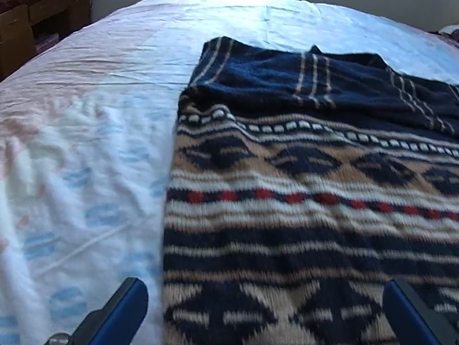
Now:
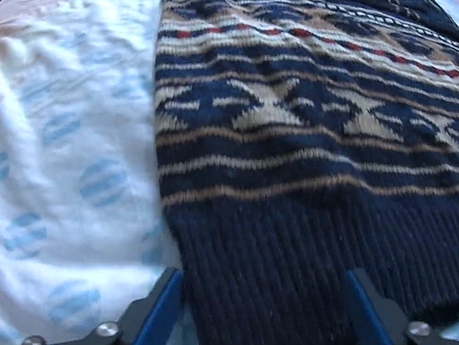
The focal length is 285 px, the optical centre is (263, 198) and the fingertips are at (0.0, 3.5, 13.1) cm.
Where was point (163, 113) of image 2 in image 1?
[171, 324]
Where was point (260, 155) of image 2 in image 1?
out of view
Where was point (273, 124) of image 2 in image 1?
out of view
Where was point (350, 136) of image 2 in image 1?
[367, 343]
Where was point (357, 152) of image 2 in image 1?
out of view
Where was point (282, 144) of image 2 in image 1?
out of view
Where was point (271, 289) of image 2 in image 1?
out of view
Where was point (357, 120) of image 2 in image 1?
[377, 323]
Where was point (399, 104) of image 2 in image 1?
[426, 286]
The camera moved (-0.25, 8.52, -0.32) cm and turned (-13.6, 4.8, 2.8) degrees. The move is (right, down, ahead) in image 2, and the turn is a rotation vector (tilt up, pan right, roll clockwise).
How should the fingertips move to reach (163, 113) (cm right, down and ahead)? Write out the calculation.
Match in image 1: (171, 324)
Lens distortion: too large to triangulate
Depth by eye ≈ 15.2 cm
Right of the camera ≈ -5.8 cm
Down from the camera ≈ -4.9 cm
Offset = (right, down, depth) − fingertips = (-5.8, -4.9, 15.2) − (0.0, 3.5, 13.1) = (-5.8, -8.4, 2.1) cm
Between the fingers? no
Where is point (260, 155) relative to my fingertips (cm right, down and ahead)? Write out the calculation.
Match in image 1: out of view, so can't triangulate
Depth by eye ≈ 14.6 cm
Right of the camera = (x − centre x) × depth / focal length = (260 − 263) × 14.6 / 285 = -0.2 cm
Down from the camera = (y − centre y) × depth / focal length = (155 − 198) × 14.6 / 285 = -2.2 cm
Offset = (right, down, depth) − fingertips = (-0.2, -2.2, 14.6) − (0.0, 3.5, 13.1) = (-0.2, -5.7, 1.5) cm
Between the fingers? no
